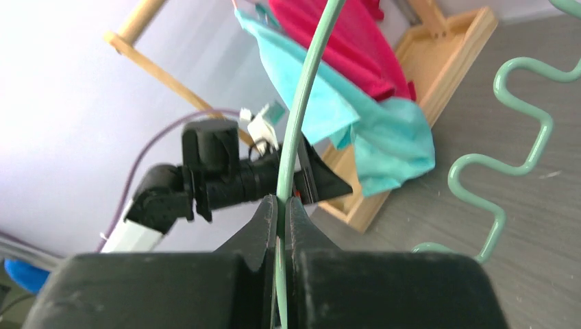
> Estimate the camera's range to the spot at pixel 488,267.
417 millimetres.
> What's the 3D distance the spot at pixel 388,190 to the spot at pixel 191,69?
506 millimetres.
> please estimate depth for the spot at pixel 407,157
495 millimetres.
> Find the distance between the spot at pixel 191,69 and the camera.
657 millimetres.
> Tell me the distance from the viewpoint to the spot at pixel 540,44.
552 millimetres.
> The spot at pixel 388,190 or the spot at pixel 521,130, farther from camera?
The spot at pixel 388,190.
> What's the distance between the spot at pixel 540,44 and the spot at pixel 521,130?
202 millimetres.
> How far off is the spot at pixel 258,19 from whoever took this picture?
476 millimetres.
